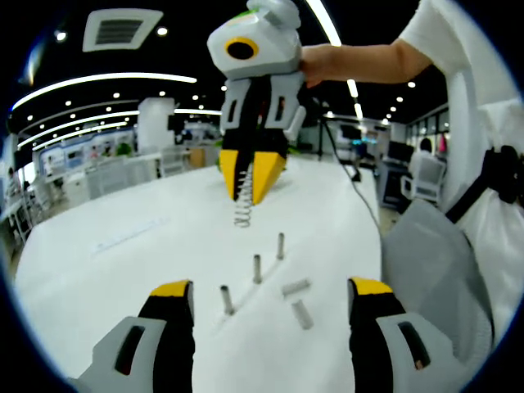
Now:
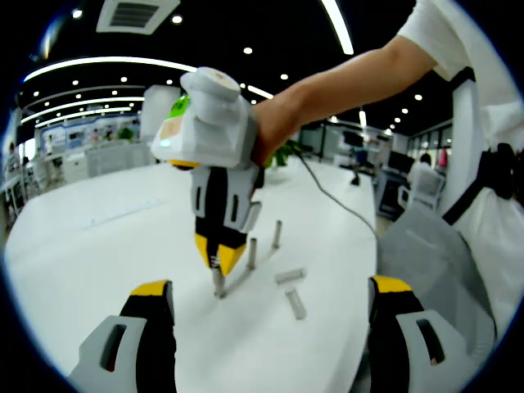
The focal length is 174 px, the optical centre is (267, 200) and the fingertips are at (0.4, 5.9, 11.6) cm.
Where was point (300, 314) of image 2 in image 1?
[306, 324]
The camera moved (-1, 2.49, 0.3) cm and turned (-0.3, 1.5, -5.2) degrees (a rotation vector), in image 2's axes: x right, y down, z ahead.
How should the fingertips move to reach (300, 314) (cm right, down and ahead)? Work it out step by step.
Same point in image 1: (306, 324)
Lens distortion: too large to triangulate
Estimated depth ~ 19.5 cm
Right of the camera ~ 4.4 cm
Down from the camera ~ 15.3 cm
Offset = (right, down, depth) - fingertips = (4.4, 15.3, 19.5) - (0.4, 5.9, 11.6) = (4.0, 9.4, 7.9) cm
Between the fingers? no
